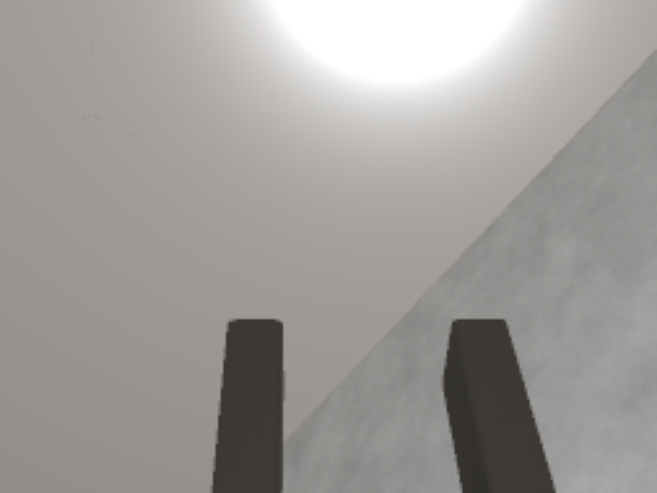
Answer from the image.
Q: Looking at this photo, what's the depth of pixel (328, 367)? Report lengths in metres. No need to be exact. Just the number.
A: 0.50
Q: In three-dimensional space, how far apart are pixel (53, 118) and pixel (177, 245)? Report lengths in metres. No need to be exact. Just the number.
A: 0.09
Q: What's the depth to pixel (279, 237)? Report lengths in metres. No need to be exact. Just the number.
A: 0.44
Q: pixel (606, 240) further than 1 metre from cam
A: nope
